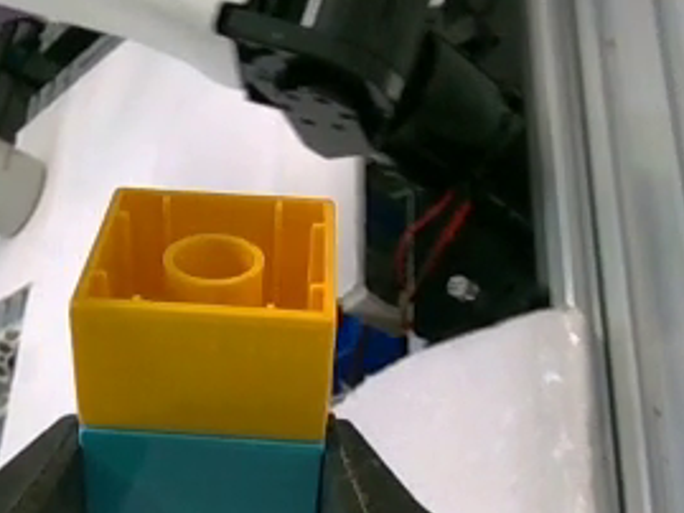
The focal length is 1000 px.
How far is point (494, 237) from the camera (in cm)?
45.3
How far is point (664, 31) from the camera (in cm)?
45.4
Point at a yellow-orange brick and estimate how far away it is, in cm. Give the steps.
Location: (202, 316)
Edge pixels: (72, 305), (335, 321)
Apparent size = √((335 − 72)² + (321 − 305)²) = 263 px
True size ≈ 3.1 cm
Depth = focal length × true size ÷ apparent size = 1000 × 3.1 ÷ 263 = 11.8 cm
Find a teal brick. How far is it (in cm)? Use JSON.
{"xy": [202, 488], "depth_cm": 13.2}
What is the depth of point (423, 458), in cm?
44.1
